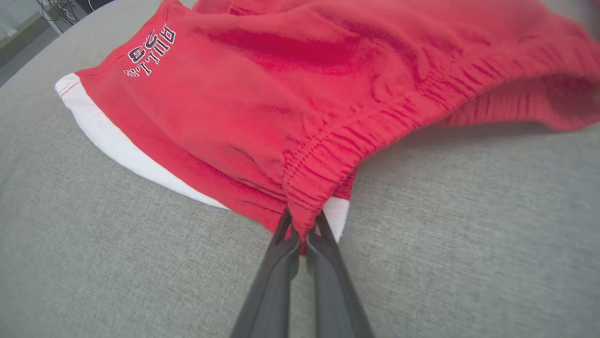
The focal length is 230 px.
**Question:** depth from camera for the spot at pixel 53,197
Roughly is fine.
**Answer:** 173 mm.

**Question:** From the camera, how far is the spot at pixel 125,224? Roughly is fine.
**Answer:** 142 mm.

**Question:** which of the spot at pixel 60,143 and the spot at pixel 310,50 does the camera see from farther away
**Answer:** The spot at pixel 60,143.

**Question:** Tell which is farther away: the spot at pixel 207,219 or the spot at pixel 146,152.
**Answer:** The spot at pixel 146,152.

